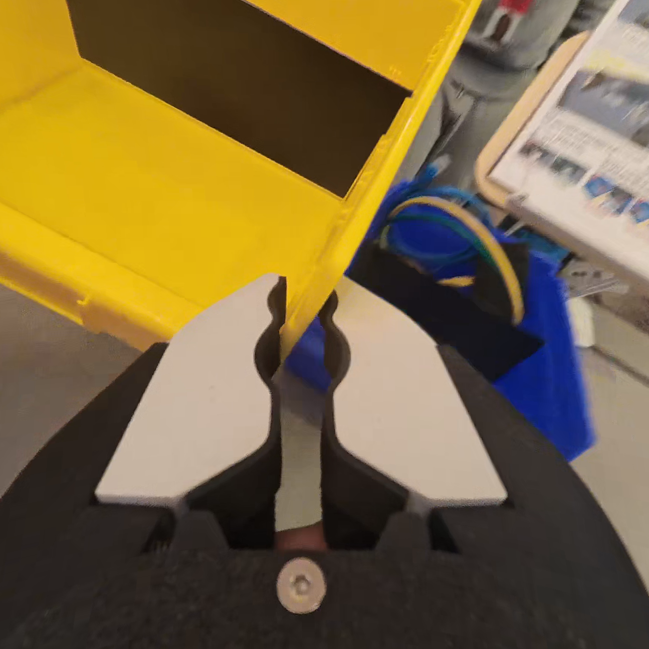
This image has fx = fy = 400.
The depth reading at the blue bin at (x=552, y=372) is 35.0 cm.
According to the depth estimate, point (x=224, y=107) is 22.5 cm from the camera.
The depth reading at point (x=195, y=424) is 7.4 cm.
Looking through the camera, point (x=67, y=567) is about 5.4 cm away.
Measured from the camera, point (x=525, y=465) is 7.1 cm away.
